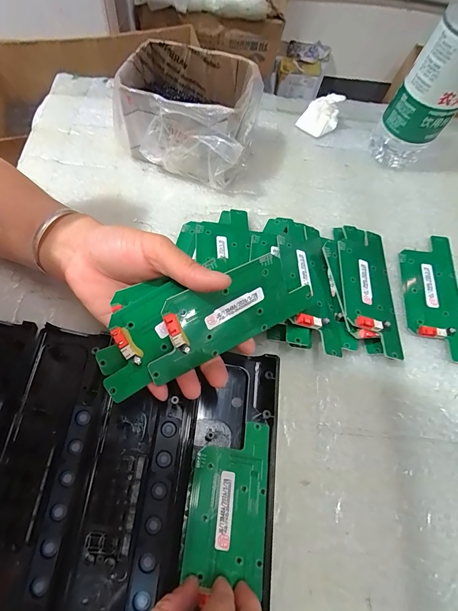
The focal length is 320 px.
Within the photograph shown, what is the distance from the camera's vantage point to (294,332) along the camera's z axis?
27.0 cm

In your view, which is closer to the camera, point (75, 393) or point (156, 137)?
point (75, 393)

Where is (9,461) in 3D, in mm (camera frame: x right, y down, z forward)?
(-167, 119, 217)

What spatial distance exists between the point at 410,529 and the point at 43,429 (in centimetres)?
28.9

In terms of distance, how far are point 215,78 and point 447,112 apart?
9.24 inches

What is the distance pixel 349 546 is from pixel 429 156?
0.43 meters

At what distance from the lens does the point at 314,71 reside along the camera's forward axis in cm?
151.0

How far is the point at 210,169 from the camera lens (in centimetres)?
34.9

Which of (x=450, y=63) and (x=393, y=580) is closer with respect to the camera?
(x=393, y=580)

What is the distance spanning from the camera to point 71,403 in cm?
24.6

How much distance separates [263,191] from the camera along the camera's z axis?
14.79 inches

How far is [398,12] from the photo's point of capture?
151.3 cm

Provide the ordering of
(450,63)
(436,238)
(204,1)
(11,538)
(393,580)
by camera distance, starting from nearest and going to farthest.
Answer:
(11,538)
(393,580)
(450,63)
(436,238)
(204,1)

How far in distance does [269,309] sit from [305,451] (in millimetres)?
119

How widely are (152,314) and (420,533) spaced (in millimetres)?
254

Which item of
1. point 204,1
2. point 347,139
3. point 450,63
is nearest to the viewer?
point 450,63

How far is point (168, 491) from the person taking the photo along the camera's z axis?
225 mm

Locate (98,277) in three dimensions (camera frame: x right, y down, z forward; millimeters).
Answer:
(-94, -19, 221)

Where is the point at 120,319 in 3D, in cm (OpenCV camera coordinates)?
(-7.6, 1.1, 21.1)

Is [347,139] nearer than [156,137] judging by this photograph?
No

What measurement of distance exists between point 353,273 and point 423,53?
0.711ft

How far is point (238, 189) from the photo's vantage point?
368 millimetres

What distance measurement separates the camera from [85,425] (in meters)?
0.24
